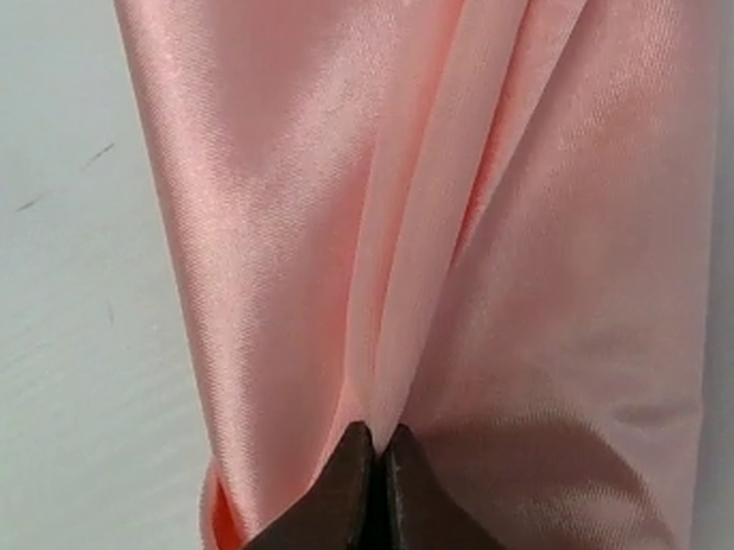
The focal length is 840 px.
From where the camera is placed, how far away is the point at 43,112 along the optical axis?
0.179 m

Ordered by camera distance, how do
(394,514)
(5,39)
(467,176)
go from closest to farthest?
(394,514) < (467,176) < (5,39)

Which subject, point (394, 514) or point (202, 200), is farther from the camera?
point (202, 200)

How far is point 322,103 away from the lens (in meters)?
0.152

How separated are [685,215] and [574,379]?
35mm

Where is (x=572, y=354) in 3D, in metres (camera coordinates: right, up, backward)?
(0.034, -0.013, -0.138)

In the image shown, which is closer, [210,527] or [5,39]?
[210,527]

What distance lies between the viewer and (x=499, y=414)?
0.452 feet

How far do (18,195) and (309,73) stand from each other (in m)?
0.069

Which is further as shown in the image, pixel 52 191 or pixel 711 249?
pixel 52 191

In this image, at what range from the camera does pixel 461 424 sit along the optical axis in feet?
0.457

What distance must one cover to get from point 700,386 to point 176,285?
3.91 inches

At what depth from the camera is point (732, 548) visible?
0.453 ft

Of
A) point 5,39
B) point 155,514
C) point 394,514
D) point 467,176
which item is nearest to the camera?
point 394,514

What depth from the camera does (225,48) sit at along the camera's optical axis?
157 mm

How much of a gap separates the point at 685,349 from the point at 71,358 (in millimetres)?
117

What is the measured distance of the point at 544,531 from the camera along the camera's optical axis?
0.136 meters

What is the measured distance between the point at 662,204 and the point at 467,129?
0.119ft

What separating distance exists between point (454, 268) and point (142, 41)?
0.247 feet

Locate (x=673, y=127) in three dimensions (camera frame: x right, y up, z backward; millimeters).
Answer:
(53, 25, -145)

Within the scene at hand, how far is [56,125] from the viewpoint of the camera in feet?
0.583

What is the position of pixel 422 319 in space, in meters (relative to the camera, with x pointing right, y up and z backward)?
(0.009, -0.008, -0.139)

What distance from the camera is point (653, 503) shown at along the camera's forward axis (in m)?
0.135
